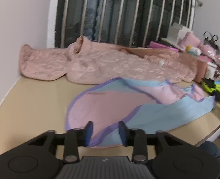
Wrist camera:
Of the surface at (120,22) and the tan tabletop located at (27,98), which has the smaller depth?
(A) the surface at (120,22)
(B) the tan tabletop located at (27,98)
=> B
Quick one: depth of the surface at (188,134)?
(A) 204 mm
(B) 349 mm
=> A
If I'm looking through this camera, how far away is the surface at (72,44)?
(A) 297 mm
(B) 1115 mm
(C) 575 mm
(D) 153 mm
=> C
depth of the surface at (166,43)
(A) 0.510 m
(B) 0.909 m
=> B
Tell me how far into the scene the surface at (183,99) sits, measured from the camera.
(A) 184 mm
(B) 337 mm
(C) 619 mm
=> B
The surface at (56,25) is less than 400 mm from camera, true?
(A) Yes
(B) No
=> B
